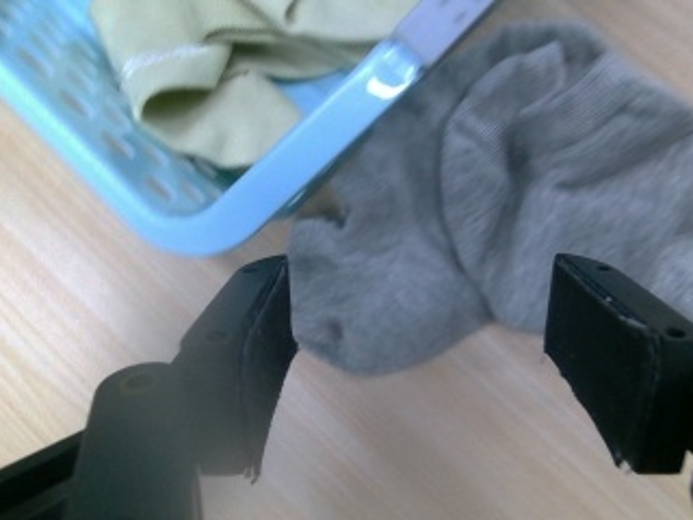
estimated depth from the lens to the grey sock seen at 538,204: 14.6 cm
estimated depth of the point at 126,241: 19.5 cm
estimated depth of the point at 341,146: 9.8 cm
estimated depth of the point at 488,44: 16.9 cm
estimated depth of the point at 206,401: 7.1 cm
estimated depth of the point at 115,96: 14.9 cm
